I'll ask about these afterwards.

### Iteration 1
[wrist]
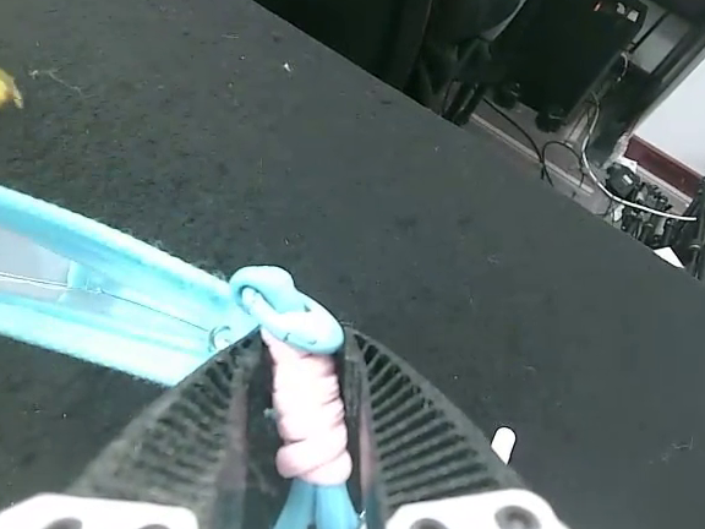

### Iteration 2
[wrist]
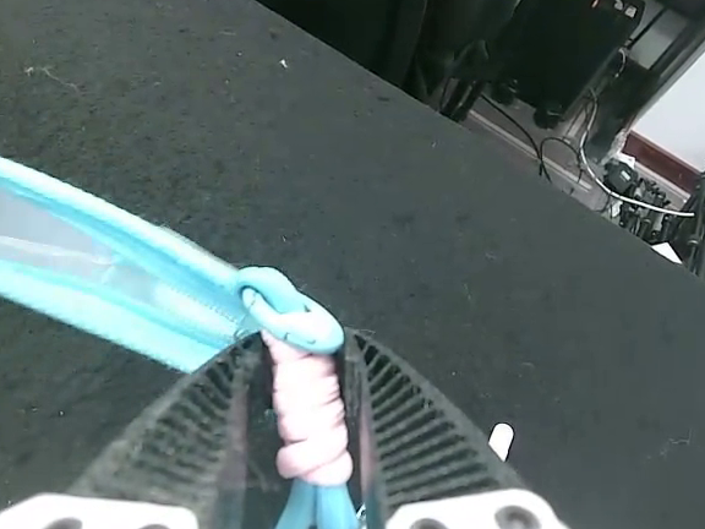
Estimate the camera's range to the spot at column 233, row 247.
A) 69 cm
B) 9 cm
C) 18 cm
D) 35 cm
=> D) 35 cm
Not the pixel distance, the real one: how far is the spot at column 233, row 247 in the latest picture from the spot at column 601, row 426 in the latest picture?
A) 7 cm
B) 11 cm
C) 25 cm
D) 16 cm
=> C) 25 cm
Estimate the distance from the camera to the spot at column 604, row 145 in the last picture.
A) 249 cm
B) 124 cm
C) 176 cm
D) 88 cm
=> C) 176 cm
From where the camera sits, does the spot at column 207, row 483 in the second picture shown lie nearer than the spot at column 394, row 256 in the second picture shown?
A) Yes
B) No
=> A) Yes
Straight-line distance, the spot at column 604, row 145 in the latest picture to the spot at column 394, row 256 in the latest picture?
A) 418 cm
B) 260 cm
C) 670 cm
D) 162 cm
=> D) 162 cm
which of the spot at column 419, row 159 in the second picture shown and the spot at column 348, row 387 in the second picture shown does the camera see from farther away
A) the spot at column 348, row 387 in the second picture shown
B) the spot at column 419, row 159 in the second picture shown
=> B) the spot at column 419, row 159 in the second picture shown
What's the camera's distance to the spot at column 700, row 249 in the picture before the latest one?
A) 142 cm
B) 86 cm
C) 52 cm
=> A) 142 cm
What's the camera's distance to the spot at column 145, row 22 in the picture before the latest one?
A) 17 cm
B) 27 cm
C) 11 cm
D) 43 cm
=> D) 43 cm
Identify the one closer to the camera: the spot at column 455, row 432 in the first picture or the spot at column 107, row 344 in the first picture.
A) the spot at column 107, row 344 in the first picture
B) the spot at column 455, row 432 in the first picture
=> B) the spot at column 455, row 432 in the first picture
